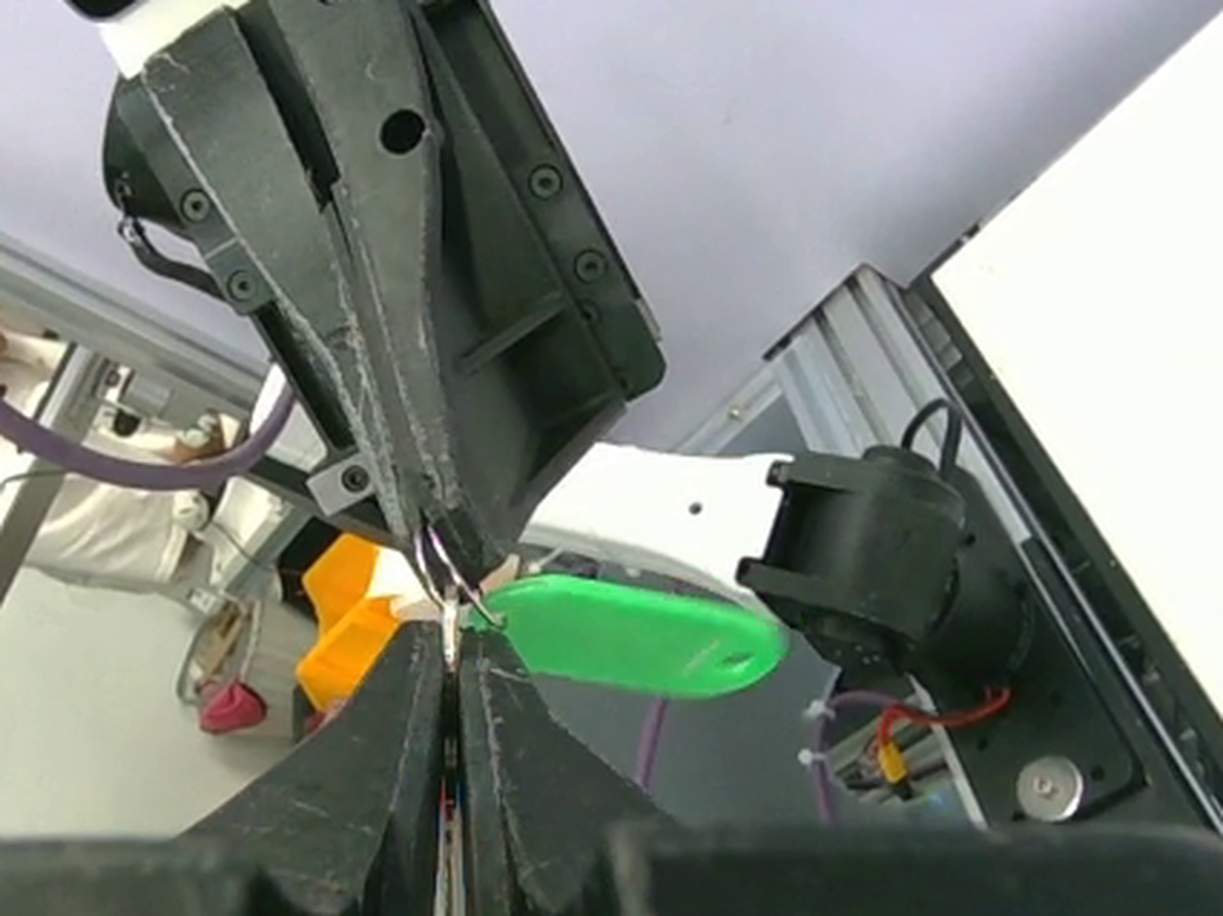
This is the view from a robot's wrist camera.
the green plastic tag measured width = 14 mm.
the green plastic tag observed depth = 159 mm.
